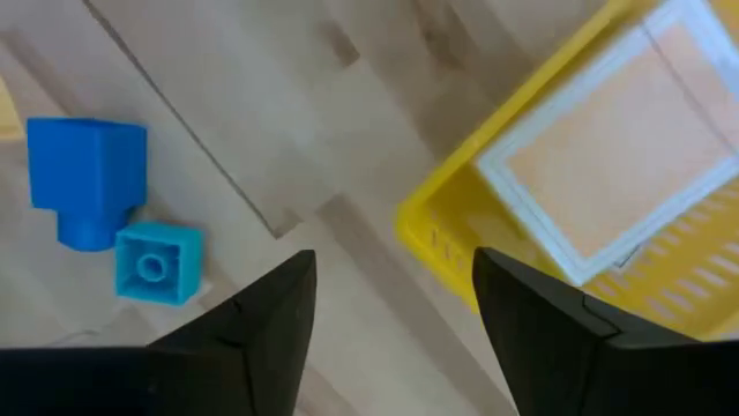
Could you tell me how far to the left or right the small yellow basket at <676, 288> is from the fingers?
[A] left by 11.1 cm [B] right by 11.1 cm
[B]
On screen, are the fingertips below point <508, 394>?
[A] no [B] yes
[A]
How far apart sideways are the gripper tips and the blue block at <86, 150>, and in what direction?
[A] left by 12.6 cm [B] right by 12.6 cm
[A]
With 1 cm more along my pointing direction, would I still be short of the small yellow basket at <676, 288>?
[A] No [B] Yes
[B]
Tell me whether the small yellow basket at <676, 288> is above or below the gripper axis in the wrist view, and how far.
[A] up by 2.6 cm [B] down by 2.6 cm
[B]
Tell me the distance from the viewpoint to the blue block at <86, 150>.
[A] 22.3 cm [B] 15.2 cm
[B]
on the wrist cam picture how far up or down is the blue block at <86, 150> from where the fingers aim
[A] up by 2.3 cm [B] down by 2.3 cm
[A]
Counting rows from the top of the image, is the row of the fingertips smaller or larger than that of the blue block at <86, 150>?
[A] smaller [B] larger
[B]
